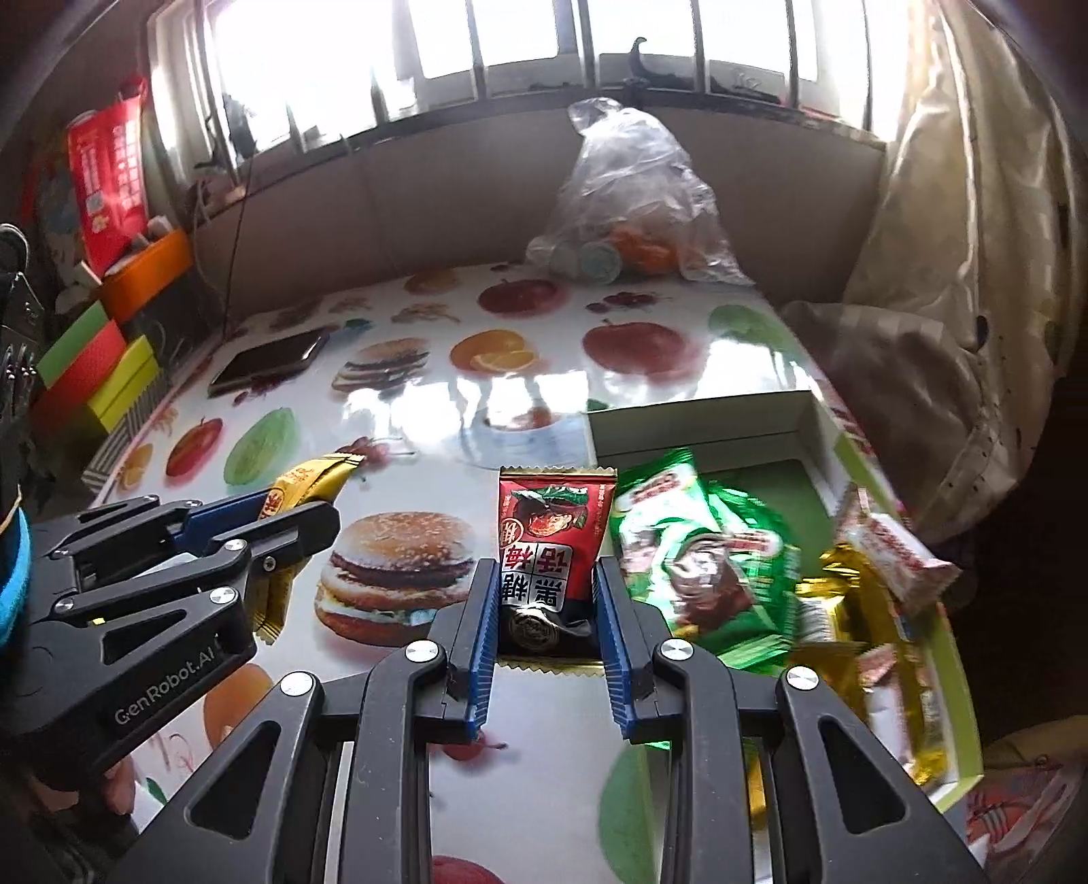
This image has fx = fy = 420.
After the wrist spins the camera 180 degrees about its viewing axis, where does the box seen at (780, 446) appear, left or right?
left
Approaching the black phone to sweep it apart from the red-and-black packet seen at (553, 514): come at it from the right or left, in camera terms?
right
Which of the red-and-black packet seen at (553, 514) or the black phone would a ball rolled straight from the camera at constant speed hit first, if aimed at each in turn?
the red-and-black packet
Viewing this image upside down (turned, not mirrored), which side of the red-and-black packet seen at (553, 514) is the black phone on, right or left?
right
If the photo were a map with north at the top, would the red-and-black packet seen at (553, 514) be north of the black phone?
no
